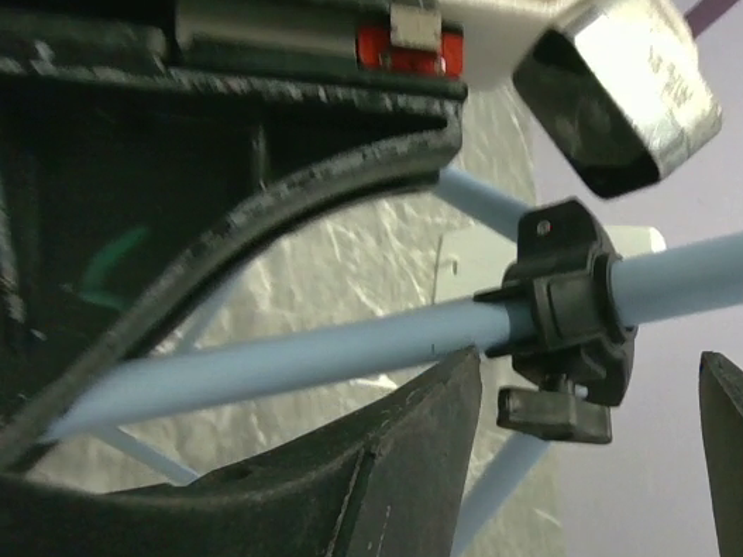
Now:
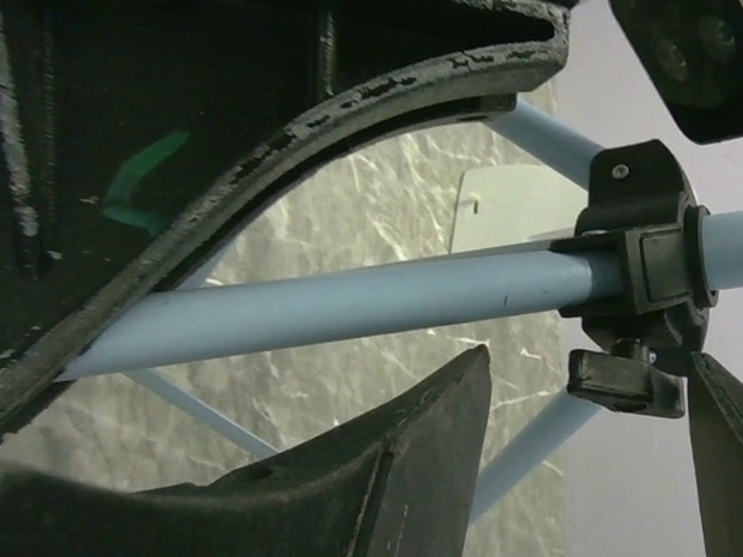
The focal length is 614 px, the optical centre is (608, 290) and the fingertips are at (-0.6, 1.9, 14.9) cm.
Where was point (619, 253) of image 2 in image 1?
[529, 298]
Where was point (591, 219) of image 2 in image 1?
[517, 271]
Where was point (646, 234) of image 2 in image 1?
[553, 281]
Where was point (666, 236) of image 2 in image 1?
[574, 281]
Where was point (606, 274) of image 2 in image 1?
[521, 317]
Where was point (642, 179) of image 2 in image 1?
[562, 233]
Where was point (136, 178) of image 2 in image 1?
[106, 266]
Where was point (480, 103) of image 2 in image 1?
[404, 181]
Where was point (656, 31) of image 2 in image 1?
[554, 111]
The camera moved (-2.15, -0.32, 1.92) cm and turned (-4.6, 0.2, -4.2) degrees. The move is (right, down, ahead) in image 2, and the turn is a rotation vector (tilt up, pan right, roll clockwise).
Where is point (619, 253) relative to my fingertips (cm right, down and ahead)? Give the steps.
In image 1: (529, 298)
Lens distortion: small
With the camera's turn undone = (529, 298) rotated by (4.6, -0.2, 4.2) degrees = (528, 243)
Disparity in x = 528 − 619 = -91 px
Pixels from centre = 528 − 608 = -80 px
Depth = (focal length × move right − pixels from centre × move ahead) ÷ disparity = (614 × (-2.15) − (-80) × 1.92) ÷ (-91) = (-1320.1 − (-153.6)) ÷ (-91) = -1166.5 ÷ (-91) = 12.8 cm
Right of the camera = (x − centre x) × depth ÷ focal length = (619 − 608) × 12.8 ÷ 614 = 0.2 cm
Down from the camera = (y − centre y) × depth ÷ focal length = (253 − 290) × 12.8 ÷ 614 = -0.8 cm
From the fingertips = (right, down, depth) − fingertips = (0.2, -0.8, 12.8) − (-0.6, 1.9, 14.9) = (0.8, -2.7, -2.1) cm
Would closing now pinch that exact spot? no
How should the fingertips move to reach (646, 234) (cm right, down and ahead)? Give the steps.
In image 1: (553, 281)
Lens distortion: small
With the camera's turn undone = (553, 281) rotated by (4.6, -0.2, 4.2) degrees = (553, 227)
Disparity in x = 553 − 646 = -93 px
Pixels from centre = 553 − 608 = -55 px
Depth = (focal length × move right − pixels from centre × move ahead) ÷ disparity = (614 × (-2.15) − (-55) × 1.92) ÷ (-93) = (-1320.1 − (-105.6)) ÷ (-93) = -1214.5 ÷ (-93) = 13.1 cm
Right of the camera = (x − centre x) × depth ÷ focal length = (646 − 608) × 13.1 ÷ 614 = 0.8 cm
Down from the camera = (y − centre y) × depth ÷ focal length = (234 − 290) × 13.1 ÷ 614 = -1.2 cm
From the fingertips = (right, down, depth) − fingertips = (0.8, -1.2, 13.1) − (-0.6, 1.9, 14.9) = (1.4, -3.1, -1.8) cm
Would closing now pinch that exact spot? no
